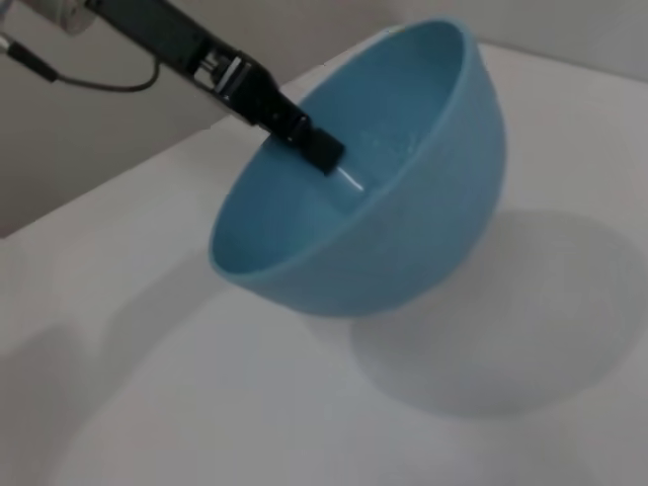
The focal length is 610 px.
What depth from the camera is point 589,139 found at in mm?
451

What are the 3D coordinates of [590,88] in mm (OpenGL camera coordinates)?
(209, 125, -498)

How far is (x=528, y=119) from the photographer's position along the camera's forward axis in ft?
1.627

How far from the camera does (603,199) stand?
1.311ft

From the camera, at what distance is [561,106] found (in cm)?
49.3

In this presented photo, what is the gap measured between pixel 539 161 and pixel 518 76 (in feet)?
0.442

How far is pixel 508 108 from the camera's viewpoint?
518 mm

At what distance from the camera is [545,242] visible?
39.0 centimetres

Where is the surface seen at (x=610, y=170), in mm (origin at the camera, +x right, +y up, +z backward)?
(188, 50, -418)

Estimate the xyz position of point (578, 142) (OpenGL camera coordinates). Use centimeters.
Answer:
(18.1, 7.5, -45.2)

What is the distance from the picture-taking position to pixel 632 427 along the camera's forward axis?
0.936 ft

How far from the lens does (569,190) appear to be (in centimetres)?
41.8

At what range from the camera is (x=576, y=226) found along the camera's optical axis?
0.391 meters
